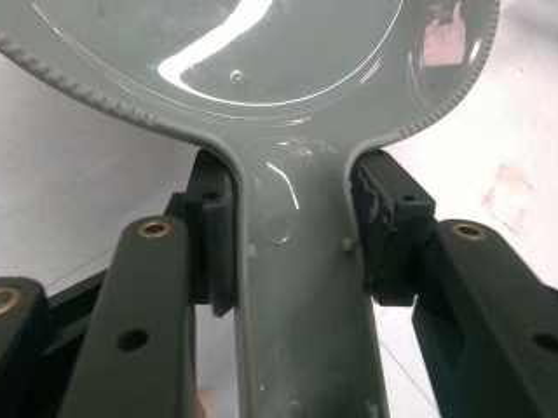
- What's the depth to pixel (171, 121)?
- 3.5 inches.
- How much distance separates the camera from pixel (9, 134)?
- 5.9 inches.
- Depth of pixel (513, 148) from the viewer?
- 10.0 inches.
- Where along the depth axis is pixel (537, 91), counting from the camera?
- 11.6 inches.
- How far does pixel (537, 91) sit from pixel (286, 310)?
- 12.0 inches.
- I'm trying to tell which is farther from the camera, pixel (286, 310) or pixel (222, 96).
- Pixel (222, 96).
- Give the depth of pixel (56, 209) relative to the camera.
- 5.6 inches.
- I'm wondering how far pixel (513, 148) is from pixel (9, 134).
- 11.2 inches.
